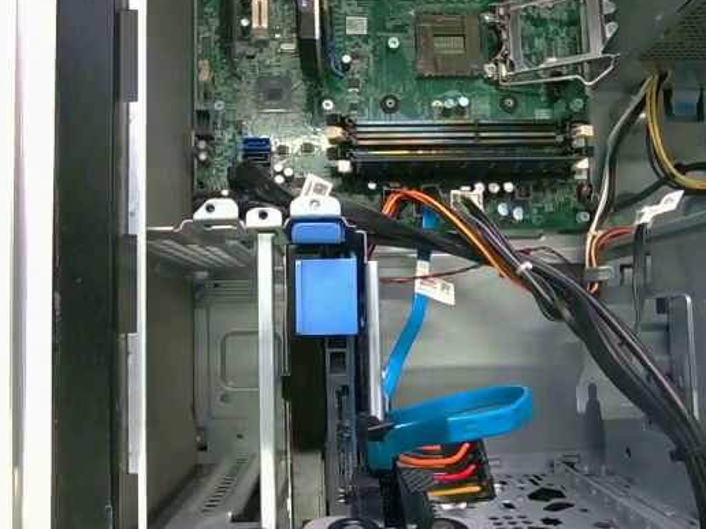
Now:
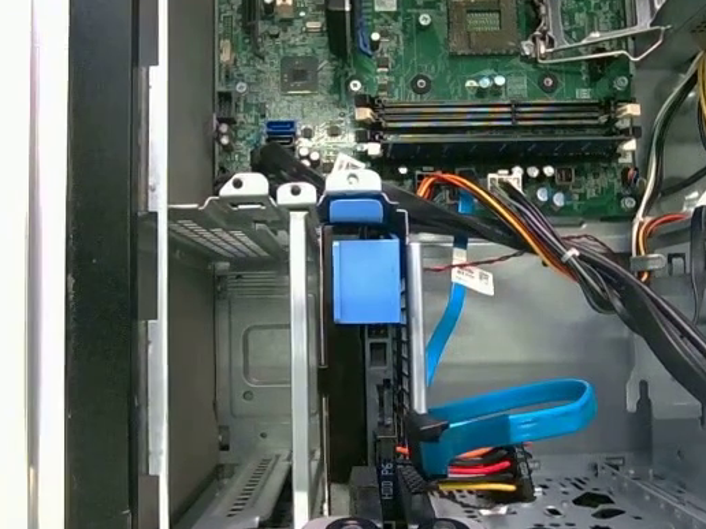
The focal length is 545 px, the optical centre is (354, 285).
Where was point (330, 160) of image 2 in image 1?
[303, 176]
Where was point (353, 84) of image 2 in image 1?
[326, 103]
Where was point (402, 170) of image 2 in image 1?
[371, 185]
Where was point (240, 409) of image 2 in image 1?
[217, 411]
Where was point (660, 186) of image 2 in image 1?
[612, 201]
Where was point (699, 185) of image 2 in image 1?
[650, 200]
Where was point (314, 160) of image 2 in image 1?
[287, 176]
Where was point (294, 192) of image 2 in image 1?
[262, 216]
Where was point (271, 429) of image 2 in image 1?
[247, 431]
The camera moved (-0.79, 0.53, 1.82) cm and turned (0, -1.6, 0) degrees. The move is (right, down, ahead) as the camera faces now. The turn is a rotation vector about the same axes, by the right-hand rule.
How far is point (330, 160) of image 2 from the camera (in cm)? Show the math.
Match in image 1: (303, 176)
Lens distortion: small
Corrected for the turn = (303, 176) rotated by (0, 1.6, 0) degrees = (318, 176)
Parallax in y = 176 - 160 = 16 px
Pixels from centre = 176 - 285 = -109 px
Depth = (focal length · move down - pixels from centre · move ahead) / parallax = (545 · 0.53 - (-109) · 1.82) / 16 = (288.85 - (-198.38)) / 16 = 487.23 / 16 = 30.5 cm
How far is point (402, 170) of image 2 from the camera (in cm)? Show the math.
Match in image 1: (371, 185)
Lens distortion: small
Corrected for the turn = (371, 185) rotated by (0, 1.6, 0) degrees = (386, 185)
Parallax in x = 386 - 402 = -16 px
Pixels from centre = 386 - 354 = 32 px
Depth = (focal length · move right - pixels from centre · move ahead) / parallax = (545 · (-0.79) - 32 · 1.82) / (-16) = (-430.55 - 58.24) / (-16) = -488.79 / (-16) = 30.5 cm
